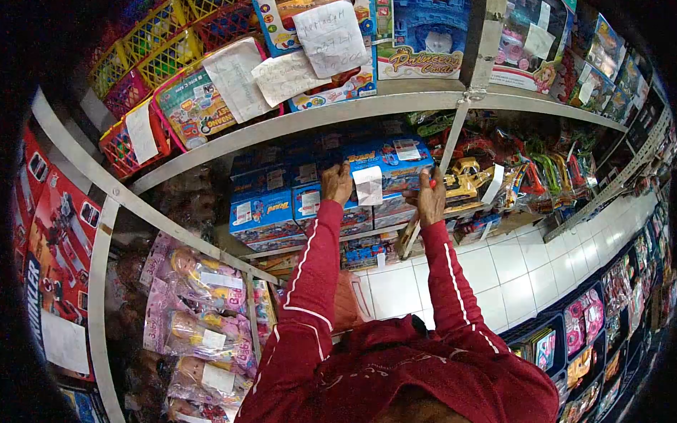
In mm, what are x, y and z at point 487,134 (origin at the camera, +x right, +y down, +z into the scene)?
(568, -305, 666)

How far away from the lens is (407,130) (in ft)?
2.291

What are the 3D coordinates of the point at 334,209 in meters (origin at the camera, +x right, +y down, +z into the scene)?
(-0.007, -0.003, 0.418)

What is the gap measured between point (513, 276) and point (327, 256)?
5.170 ft

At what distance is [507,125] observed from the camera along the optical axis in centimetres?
65.6

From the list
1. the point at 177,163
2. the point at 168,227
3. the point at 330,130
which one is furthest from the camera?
the point at 330,130

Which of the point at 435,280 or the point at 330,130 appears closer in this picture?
the point at 435,280

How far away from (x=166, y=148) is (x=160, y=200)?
29.55 inches

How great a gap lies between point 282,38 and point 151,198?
105.3 cm

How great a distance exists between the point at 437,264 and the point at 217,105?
17.89 inches

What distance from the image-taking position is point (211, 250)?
547 millimetres

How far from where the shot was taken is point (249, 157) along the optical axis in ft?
2.392

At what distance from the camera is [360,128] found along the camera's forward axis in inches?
27.52

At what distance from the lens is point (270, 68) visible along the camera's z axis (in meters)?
0.235

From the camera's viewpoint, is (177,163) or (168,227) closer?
(177,163)

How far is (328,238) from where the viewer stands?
0.402 m

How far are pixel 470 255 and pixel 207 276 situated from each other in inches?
57.25

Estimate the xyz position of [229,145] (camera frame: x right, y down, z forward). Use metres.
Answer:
(-0.176, -0.107, 0.312)

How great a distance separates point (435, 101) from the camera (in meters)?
0.299

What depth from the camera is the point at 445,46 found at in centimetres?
30.7

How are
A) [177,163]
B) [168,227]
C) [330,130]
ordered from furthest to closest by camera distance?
[330,130], [168,227], [177,163]

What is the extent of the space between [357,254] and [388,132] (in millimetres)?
646
